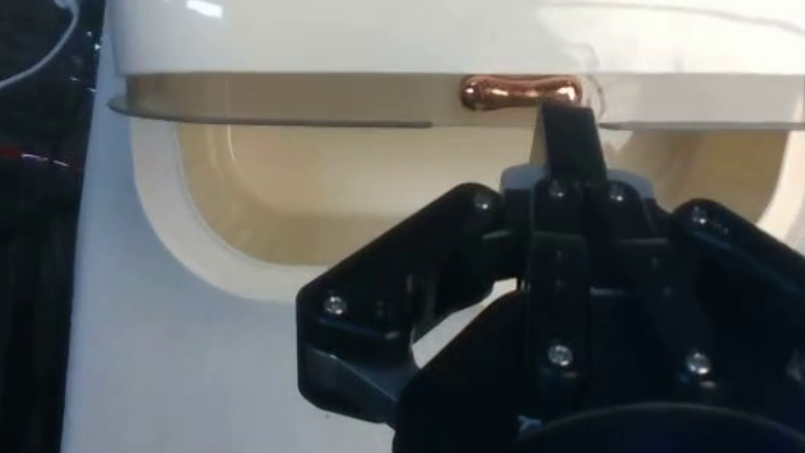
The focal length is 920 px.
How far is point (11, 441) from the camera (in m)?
1.402
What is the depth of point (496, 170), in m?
0.598
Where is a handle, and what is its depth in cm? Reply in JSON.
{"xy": [508, 93], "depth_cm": 33.1}
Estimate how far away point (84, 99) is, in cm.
137.7
